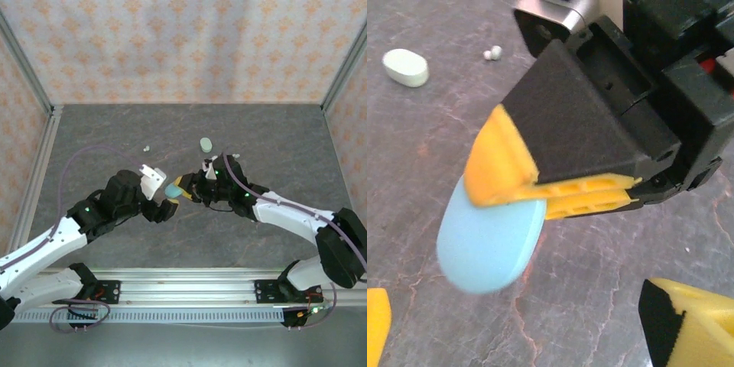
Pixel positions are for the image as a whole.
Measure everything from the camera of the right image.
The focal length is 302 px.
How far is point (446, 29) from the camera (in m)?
0.459
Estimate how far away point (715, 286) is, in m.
0.294
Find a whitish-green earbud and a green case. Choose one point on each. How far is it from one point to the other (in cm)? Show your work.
Whitish-green earbud: at (492, 52), depth: about 42.3 cm
Green case: at (407, 68), depth: about 37.7 cm
Gap in the image plane: about 11.2 cm
Depth gap = 42.3 - 37.7 = 4.6 cm
Distance = sqrt(gap in the image plane^2 + depth gap^2) = sqrt(11.2^2 + 4.6^2) = 12.1 cm
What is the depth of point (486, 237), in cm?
12.5
